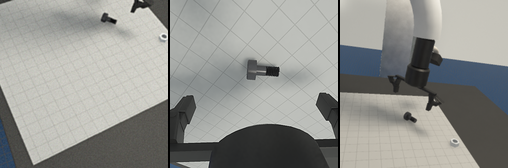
Going straight from the spot at column 211, row 53 to the bolt at column 260, row 70 covers 2 in.
Of the bolt at column 260, row 70 and the spot at column 281, row 111, the camera is closer to the bolt at column 260, row 70.
The distance from the camera to the spot at column 334, row 33 is 6 in.
The distance from the camera to the spot at column 211, row 53 is 6 in.
In camera coordinates, the spot at column 186, row 69 has a depth of 7 in.
